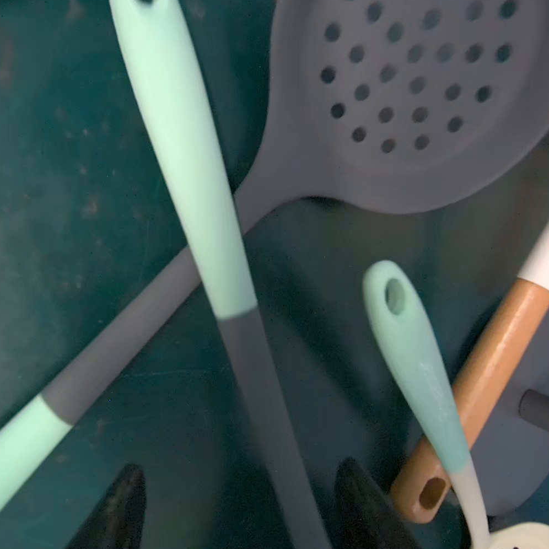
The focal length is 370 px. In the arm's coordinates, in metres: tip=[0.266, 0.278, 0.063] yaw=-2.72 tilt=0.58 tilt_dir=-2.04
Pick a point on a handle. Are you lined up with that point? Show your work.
Handle: pixel (401, 324)
Where the gripper would land: (172, 404)
Error right in the image ≈ 0.078 m
Error up in the image ≈ 0.028 m
Image right, in the arm's axes = (cos(yaw), sin(yaw)) = (cos(-2.72), sin(-2.72)) = (-0.912, -0.409)
Image up, in the arm's axes = (-sin(yaw), cos(yaw)) = (0.409, -0.912)
Move = error right × image right + error up × image up = 0.078 × (-0.912, -0.409) + 0.028 × (0.409, -0.912) = (-0.060, -0.057) m
New position = tip + move = (0.266, 0.278) + (-0.060, -0.057) = (0.206, 0.221) m
Length of the move = √((-0.060)² + (-0.057)²) = 0.083 m
Lined up (within 0.02 m)? 0.083 ≥ 0.02, so no
